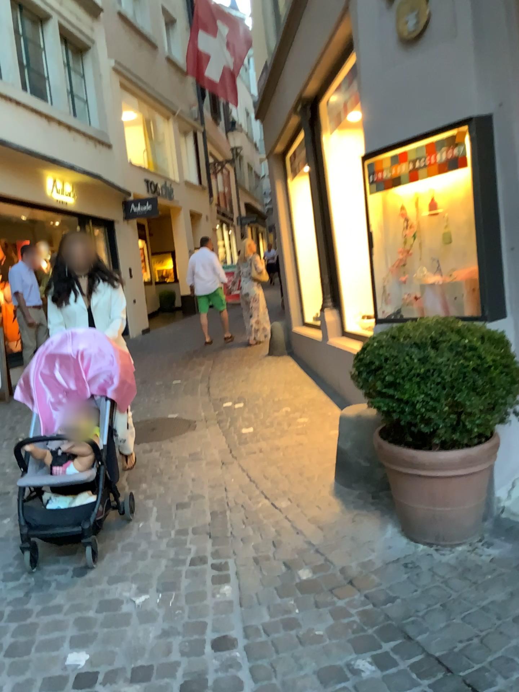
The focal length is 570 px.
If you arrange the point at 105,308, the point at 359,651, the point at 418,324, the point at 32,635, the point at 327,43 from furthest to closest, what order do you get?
the point at 327,43, the point at 105,308, the point at 418,324, the point at 32,635, the point at 359,651

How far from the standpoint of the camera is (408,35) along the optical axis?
9.69ft

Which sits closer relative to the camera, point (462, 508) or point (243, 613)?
point (243, 613)

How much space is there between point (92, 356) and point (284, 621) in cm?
171

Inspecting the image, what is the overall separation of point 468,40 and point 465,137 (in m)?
0.44

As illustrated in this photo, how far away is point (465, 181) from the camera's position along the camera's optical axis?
9.37 ft

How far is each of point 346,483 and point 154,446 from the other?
1798mm

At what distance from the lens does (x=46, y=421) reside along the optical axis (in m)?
3.06

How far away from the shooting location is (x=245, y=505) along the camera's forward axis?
3.28 m

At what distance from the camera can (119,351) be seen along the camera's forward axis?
3281 millimetres

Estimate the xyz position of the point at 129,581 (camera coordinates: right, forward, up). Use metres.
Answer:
(-0.57, 2.55, -1.08)

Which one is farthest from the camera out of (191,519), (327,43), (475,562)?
(327,43)

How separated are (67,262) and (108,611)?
2118mm

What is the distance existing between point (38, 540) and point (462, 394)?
2.13 m

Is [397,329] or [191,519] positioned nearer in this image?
[397,329]

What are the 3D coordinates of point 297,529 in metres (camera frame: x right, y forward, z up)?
(0.20, 2.91, -0.97)

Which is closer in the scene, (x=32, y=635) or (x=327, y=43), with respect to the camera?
(x=32, y=635)

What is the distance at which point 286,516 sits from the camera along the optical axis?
10.1ft

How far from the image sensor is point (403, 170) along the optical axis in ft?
10.1

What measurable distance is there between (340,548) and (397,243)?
1739mm

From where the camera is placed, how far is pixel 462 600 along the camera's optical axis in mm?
2189

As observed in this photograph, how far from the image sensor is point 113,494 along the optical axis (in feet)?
9.69

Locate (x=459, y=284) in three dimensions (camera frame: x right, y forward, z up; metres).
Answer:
(1.05, 2.99, 0.28)
